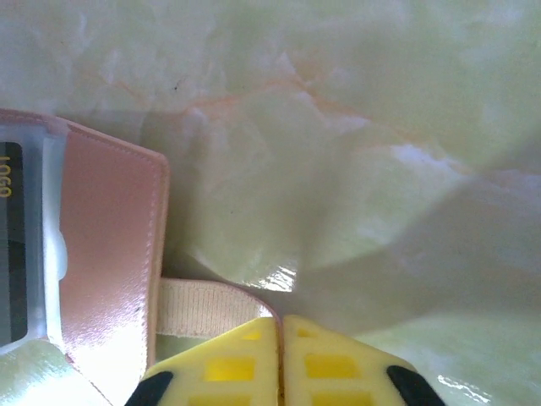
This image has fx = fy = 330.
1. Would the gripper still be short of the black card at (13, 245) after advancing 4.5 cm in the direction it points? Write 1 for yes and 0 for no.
0
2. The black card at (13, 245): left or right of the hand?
Left.
